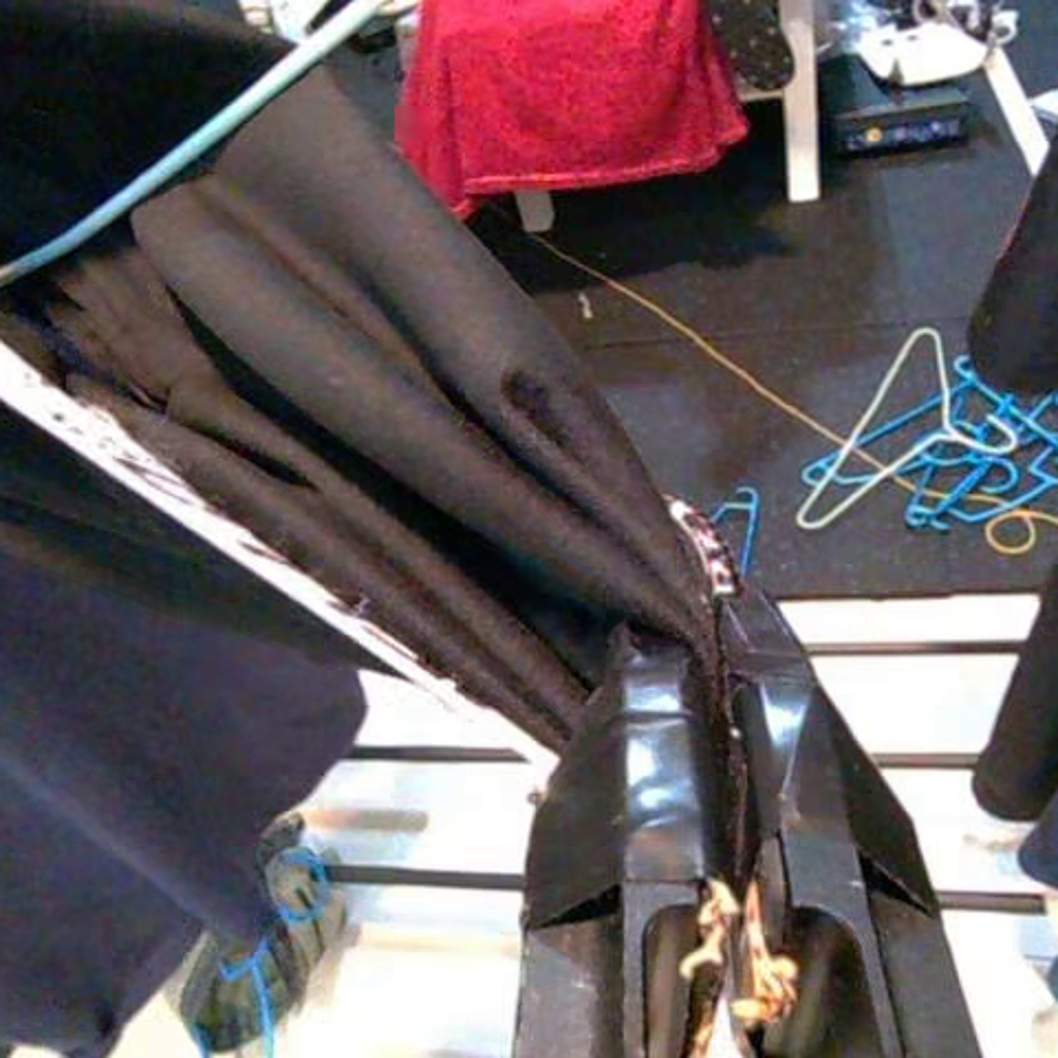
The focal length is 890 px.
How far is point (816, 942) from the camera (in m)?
0.06
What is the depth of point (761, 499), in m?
1.01
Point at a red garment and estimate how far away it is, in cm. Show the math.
Position in the image: (530, 93)
Edges: (402, 108), (739, 108)
Apparent span = 739 - 402 = 337 px
Actual span ≈ 45.4 cm
Depth = focal length * actual span / apparent span = 890 * 45.4 / 337 = 119.9 cm
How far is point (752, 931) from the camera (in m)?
0.06
